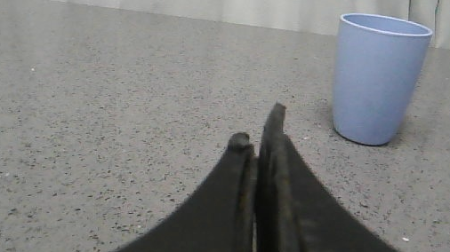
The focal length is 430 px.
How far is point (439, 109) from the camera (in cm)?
50.2
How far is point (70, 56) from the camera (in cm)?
51.5
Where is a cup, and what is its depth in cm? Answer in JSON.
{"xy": [381, 49], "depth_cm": 34.8}
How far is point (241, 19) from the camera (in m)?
0.80
